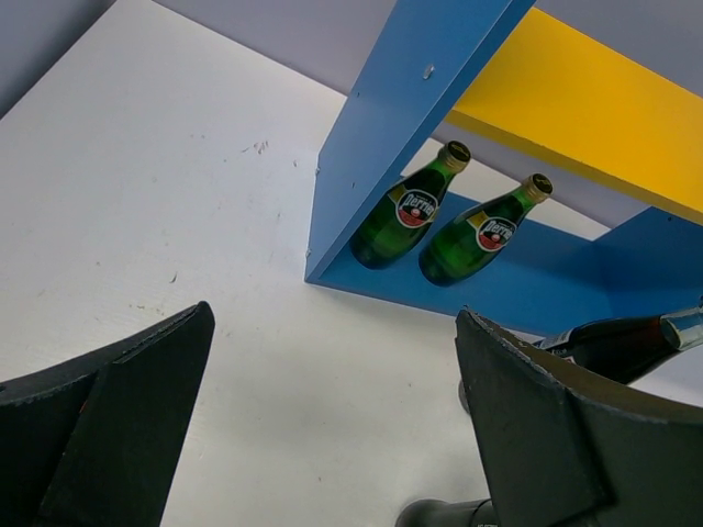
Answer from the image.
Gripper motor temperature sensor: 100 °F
Prompt: what is distance of the point at column 292, row 56 to the camera
Reply in plain English.
Response: From the viewpoint of this photo, the point at column 292, row 56 is 25.2 inches away.

Prompt: Need depth of the point at column 337, row 340 from the camera. Reply in plain English.
Response: The photo places the point at column 337, row 340 at a depth of 18.8 inches.

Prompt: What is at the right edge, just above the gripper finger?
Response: A dark bottle

Prompt: What's the additional depth of the point at column 363, row 359 compared with the point near column 626, row 340? Reply in plain English.
Response: With the point near column 626, row 340 set to zero depth, the point at column 363, row 359 sits at 5.3 inches.

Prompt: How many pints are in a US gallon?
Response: 8 pints

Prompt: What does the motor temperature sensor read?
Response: The motor temperature sensor reads 100 °F.

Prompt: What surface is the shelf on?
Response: It is on a white, slightly marked surface.

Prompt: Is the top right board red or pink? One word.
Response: Yellow

Prompt: Which is closer to the camera if you compare the point at column 681, row 182 and the point at column 334, row 301? Reply in plain English.
Response: The point at column 681, row 182 and the point at column 334, row 301 differ in depth, and the closer of them is the point at column 681, row 182.

